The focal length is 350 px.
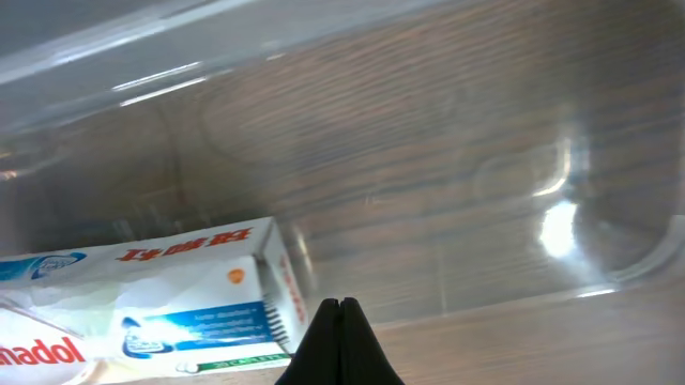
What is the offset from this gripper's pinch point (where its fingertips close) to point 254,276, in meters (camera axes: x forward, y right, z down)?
(0.002, -0.024, -0.010)

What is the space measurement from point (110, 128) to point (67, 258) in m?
0.047

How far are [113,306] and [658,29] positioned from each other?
17.5cm

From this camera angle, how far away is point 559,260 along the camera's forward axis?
0.422 ft

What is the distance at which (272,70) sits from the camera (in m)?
0.110

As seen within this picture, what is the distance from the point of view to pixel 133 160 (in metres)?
0.125

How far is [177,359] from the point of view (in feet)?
0.344

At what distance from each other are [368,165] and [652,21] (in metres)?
0.091

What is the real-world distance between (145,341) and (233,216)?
0.160 feet

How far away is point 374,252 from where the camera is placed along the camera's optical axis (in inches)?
5.22

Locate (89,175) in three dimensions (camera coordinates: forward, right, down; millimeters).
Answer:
(129, -95, -7)

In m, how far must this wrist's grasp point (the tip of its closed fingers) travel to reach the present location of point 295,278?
0.048

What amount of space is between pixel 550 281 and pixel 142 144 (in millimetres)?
159

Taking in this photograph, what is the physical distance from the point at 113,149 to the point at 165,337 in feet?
0.228

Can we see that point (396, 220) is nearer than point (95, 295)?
No

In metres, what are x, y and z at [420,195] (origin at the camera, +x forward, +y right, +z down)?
(0.123, 0.027, 0.001)

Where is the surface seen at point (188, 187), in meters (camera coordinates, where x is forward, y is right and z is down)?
(0.128, -0.057, -0.002)

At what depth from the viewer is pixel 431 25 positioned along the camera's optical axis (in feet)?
0.336

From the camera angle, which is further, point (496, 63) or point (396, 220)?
point (396, 220)

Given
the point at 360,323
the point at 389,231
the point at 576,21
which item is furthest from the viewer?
the point at 389,231

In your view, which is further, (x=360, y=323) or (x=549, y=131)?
(x=549, y=131)

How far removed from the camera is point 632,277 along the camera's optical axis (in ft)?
0.424

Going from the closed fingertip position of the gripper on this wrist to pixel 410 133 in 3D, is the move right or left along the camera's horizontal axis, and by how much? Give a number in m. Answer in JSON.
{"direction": "right", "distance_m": 0.023}

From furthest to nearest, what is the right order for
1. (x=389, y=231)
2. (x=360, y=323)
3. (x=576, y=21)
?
(x=389, y=231)
(x=576, y=21)
(x=360, y=323)

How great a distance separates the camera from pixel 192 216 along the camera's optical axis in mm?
132

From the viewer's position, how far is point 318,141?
0.118m

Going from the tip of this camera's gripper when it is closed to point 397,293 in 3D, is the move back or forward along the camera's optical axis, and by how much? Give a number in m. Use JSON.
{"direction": "forward", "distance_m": 0.044}
